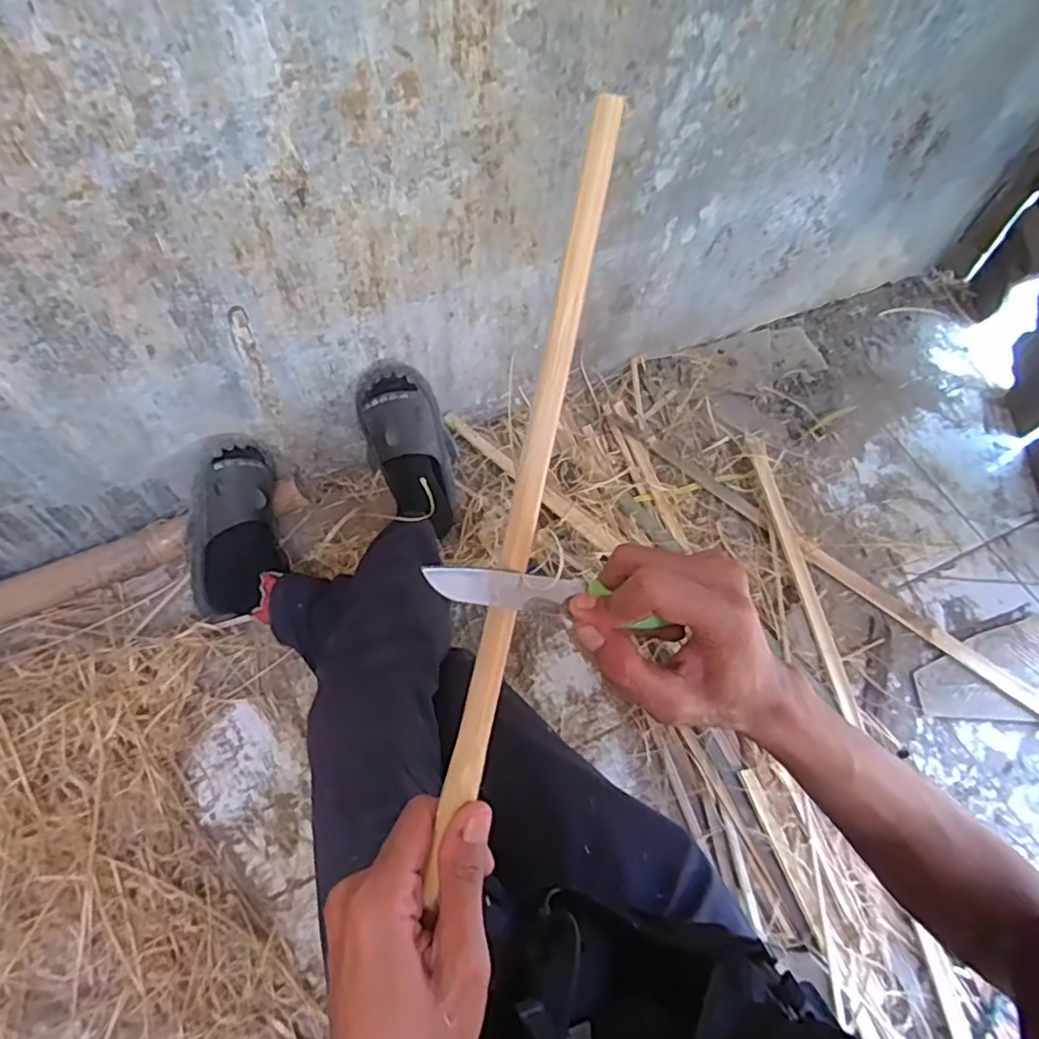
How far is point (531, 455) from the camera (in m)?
0.307
